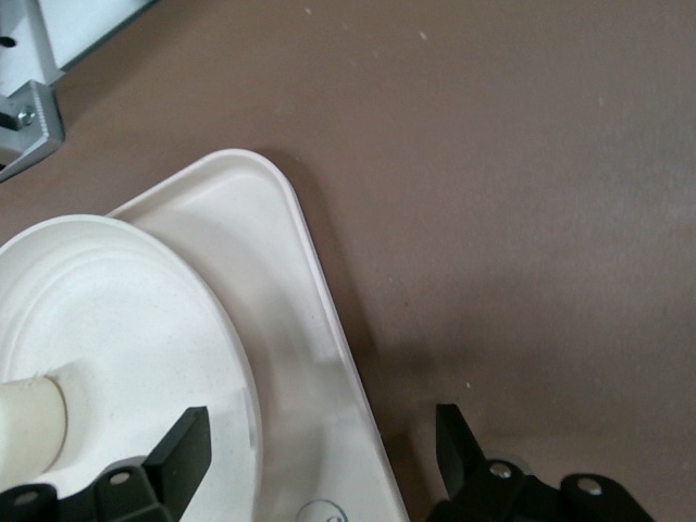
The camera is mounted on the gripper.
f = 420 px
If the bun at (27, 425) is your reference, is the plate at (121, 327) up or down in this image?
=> Up.
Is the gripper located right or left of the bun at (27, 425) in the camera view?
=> Right.
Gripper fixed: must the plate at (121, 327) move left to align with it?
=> No.
